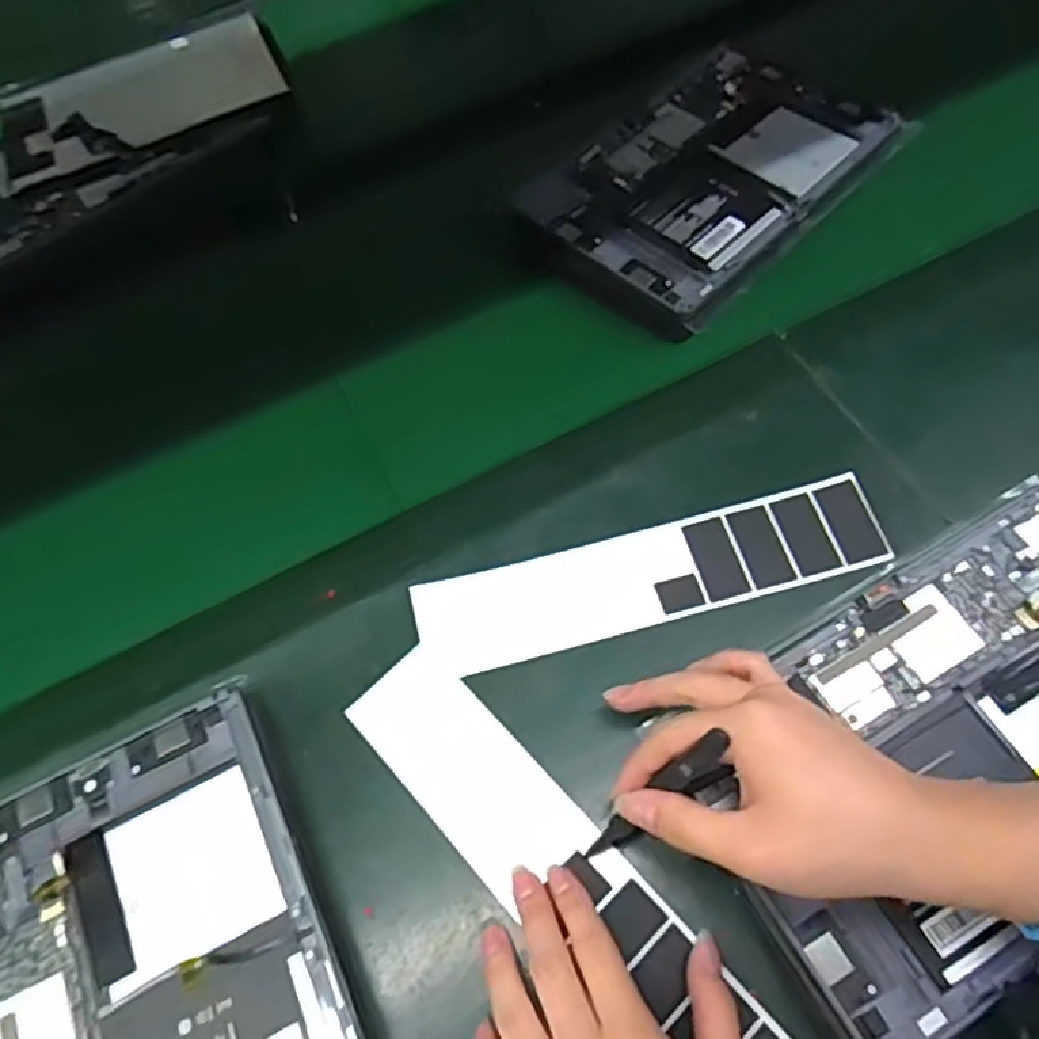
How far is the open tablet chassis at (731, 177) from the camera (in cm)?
58.3
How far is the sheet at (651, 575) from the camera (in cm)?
45.9
